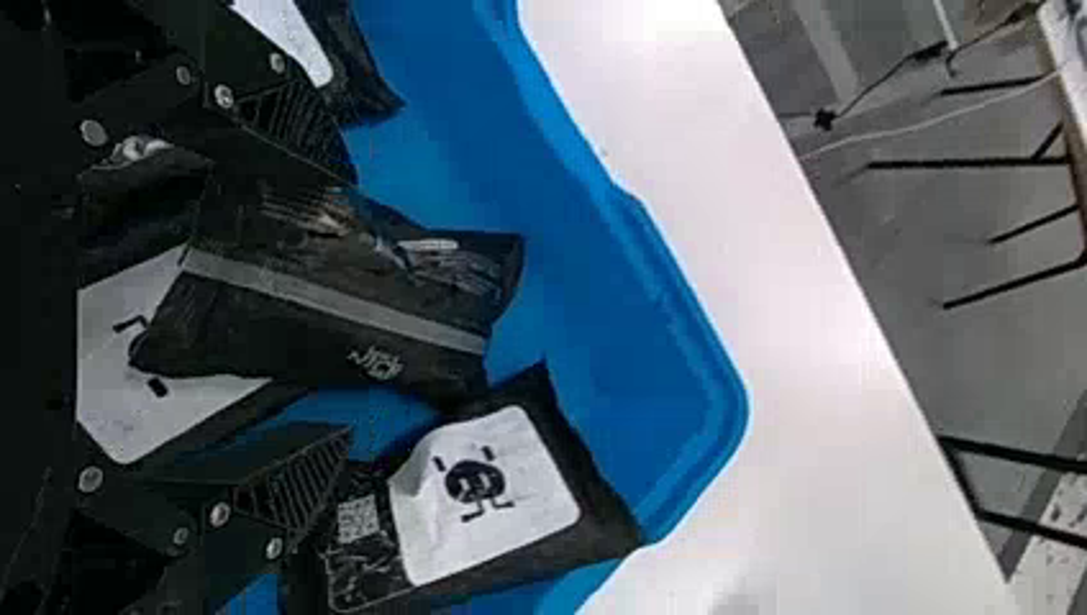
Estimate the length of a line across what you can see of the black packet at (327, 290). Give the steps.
Real size ≈ 12.2 cm
Edges: (180, 275), (504, 308)
Size in the image = √((504 - 180)² + (308 - 275)²) = 326 px
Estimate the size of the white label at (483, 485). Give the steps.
Real size ≈ 6.3 cm
Edges: (396, 521), (551, 459)
Size in the image = √((551 - 396)² + (521 - 459)²) = 167 px
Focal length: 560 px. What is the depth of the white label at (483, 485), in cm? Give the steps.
Depth = focal length · real size / size in the image = 560 · 6.3 / 167 = 21.1 cm
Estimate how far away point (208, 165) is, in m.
0.20
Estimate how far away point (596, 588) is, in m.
0.22
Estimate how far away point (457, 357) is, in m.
0.23
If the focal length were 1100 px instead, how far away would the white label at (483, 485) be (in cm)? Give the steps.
Depth = focal length · real size / size in the image = 1100 · 6.3 / 167 = 41.5 cm
